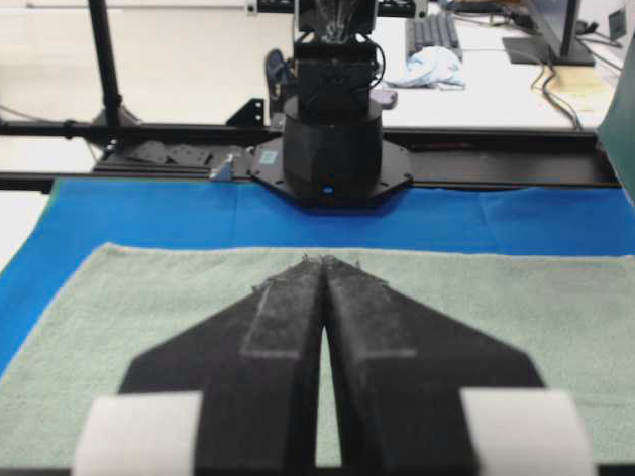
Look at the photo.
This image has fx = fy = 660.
depth from camera for point (634, 384)
Answer: Point (634, 384) has a depth from the camera of 47.9 centimeters.
depth from camera for point (178, 133)
Answer: Point (178, 133) has a depth from the camera of 83.8 centimeters.
depth from camera for point (93, 426)
Answer: Point (93, 426) has a depth from the camera of 7.6 centimeters.
depth from camera for point (204, 310)
Answer: Point (204, 310) has a depth from the camera of 10.8 centimeters.
